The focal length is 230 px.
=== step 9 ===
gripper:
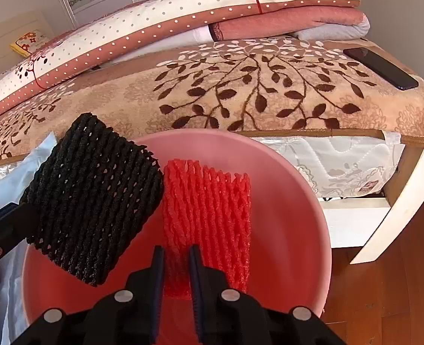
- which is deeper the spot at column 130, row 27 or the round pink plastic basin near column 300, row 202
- The spot at column 130, row 27
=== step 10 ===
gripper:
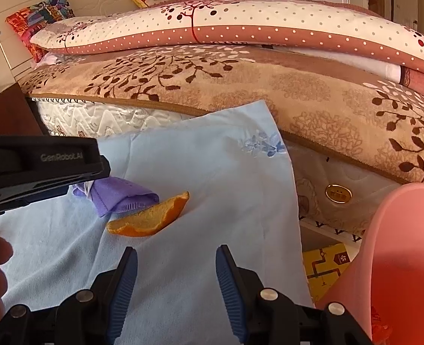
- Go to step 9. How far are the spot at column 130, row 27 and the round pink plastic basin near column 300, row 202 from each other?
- 48.5 centimeters
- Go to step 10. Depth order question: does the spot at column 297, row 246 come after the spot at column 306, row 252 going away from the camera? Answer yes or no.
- No
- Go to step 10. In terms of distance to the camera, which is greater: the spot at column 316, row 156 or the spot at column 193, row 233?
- The spot at column 316, row 156
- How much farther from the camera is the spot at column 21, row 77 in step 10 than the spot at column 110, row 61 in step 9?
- 41.0 centimeters
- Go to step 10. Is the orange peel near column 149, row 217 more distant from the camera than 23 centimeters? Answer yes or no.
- No
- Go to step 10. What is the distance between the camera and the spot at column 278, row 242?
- 16.0 centimeters
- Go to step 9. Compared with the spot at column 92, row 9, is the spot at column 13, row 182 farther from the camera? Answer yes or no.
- No
